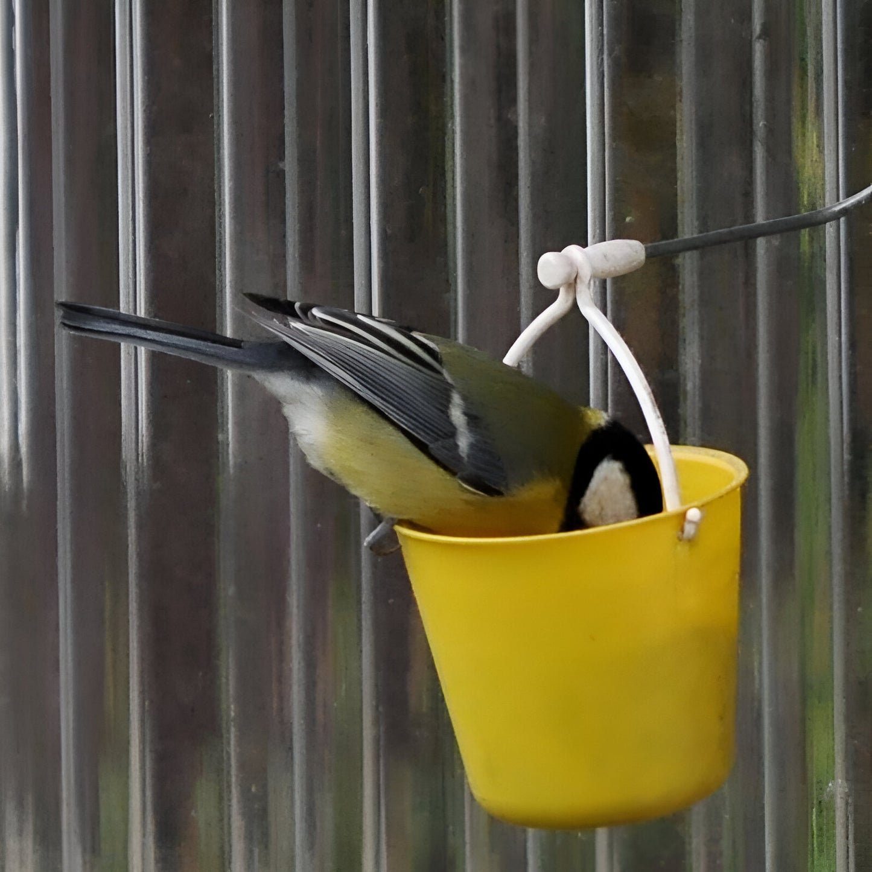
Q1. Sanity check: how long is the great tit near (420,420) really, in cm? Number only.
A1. 13.5

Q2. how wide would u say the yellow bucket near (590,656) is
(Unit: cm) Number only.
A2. 7.7

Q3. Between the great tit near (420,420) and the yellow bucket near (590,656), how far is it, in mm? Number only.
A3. 74

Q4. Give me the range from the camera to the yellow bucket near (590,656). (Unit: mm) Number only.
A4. 321

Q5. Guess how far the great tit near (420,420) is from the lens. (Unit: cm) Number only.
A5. 37.2

